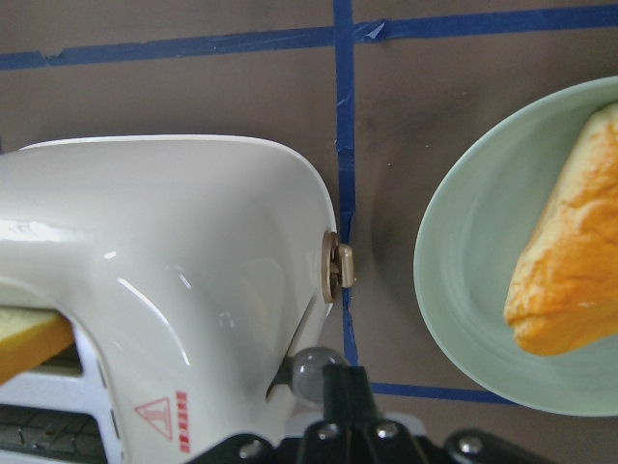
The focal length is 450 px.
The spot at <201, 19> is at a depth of 25.2 cm.
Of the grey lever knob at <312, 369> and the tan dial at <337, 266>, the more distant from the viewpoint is the tan dial.
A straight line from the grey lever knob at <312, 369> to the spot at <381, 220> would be 14.0 cm long.
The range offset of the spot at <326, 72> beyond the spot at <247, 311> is 10.6 cm.
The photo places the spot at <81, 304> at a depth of 13.3 cm.
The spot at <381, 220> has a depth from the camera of 27.7 cm.
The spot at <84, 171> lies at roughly 18.8 cm from the camera.
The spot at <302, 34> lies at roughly 24.4 cm from the camera.
